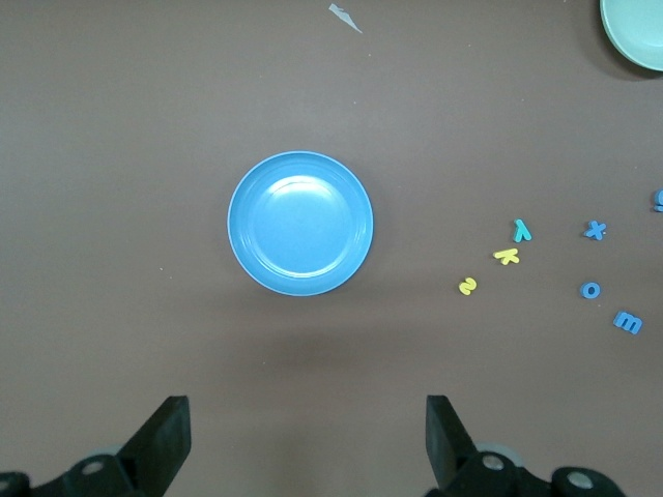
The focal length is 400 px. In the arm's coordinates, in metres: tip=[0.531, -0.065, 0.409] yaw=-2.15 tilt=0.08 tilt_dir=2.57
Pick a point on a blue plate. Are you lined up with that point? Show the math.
Blue plate: pixel (300, 212)
Spot straight below the gripper: (327, 248)
Gap right in the picture: about -0.036 m
Gap up in the picture: about 0.051 m
Picture right, in the arm's axes = (cos(yaw), sin(yaw)) = (cos(-2.15), sin(-2.15)) = (-0.547, -0.837)
Picture up, in the arm's axes = (-sin(yaw), cos(yaw)) = (0.837, -0.547)
Move = gap right * picture right + gap up * picture up = -0.036 * (-0.547, -0.837) + 0.051 * (0.837, -0.547) = (0.062, 0.002) m
Target = tip + move = (0.531, -0.065) + (0.062, 0.002) = (0.593, -0.063) m
Length of the move = sqrt(0.062^2 + 0.002^2) = 0.062 m
Lined up (within 0.02 m)? 0.062 >= 0.02, so no
